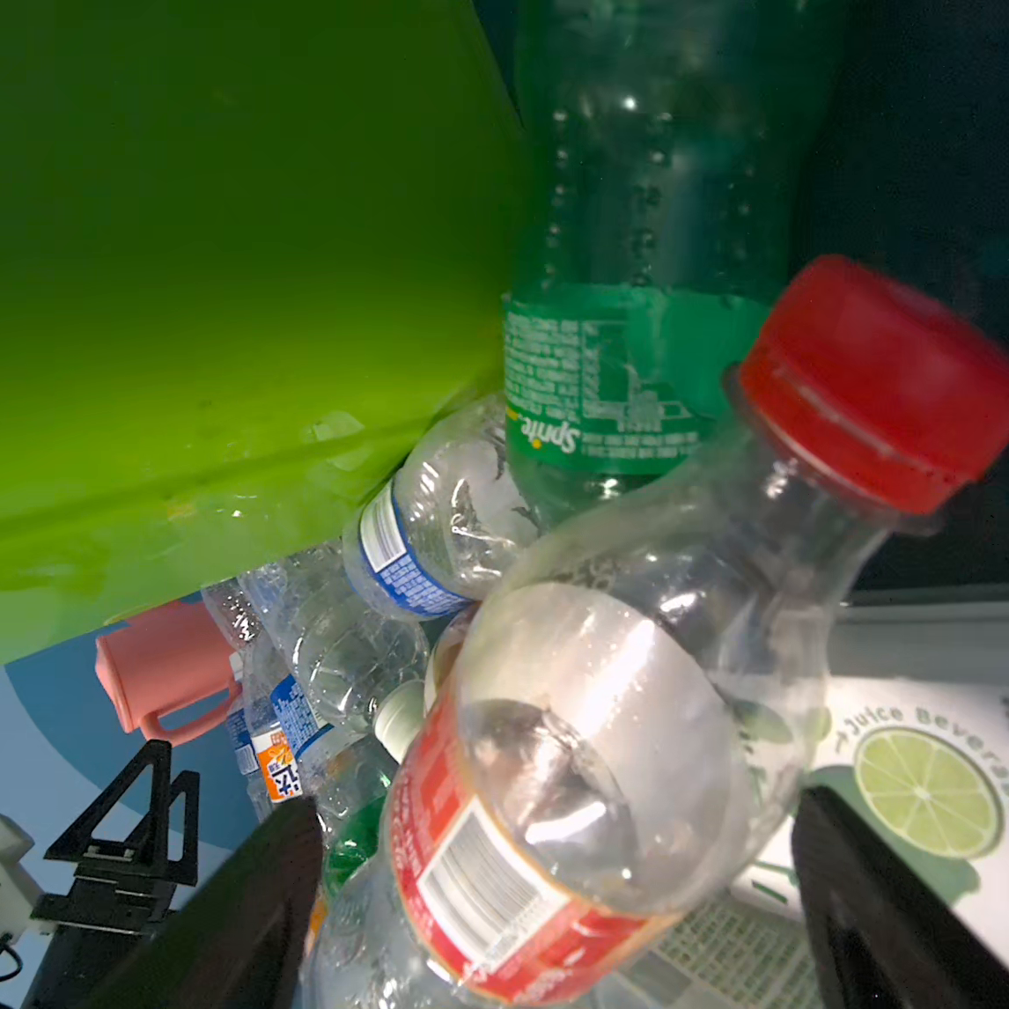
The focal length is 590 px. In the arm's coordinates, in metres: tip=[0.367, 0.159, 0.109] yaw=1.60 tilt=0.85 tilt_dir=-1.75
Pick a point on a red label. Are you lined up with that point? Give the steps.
Red label: at (525, 940)
Spot straight below the gripper: (530, 829)
Gap right in the image ≈ 0.001 m
Gap up in the image ≈ -0.019 m
Image right, in the arm's axes = (cos(yaw), sin(yaw)) = (cos(1.60), sin(1.60)) = (-0.029, 1.000)
Image up, in the arm's axes = (-sin(yaw), cos(yaw)) = (-1.000, -0.029)
Move = gap right · image right + gap up · image up = 0.001 · (-0.029, 1.000) + (-0.019) · (-1.000, -0.029) = (0.019, 0.002) m
New position = tip + move = (0.367, 0.159) + (0.019, 0.002) = (0.386, 0.161) m
Distance to move = √(0.019² + 0.002²) = 0.019 m
Lined up (within 0.02 m)? 0.019 < 0.02, so yes
